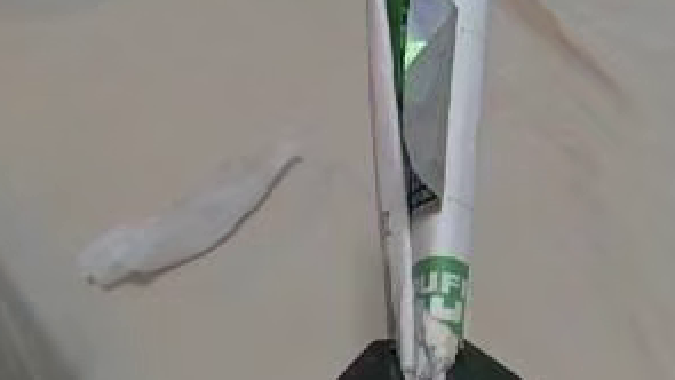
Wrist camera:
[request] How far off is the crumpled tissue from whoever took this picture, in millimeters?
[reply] 480 mm.
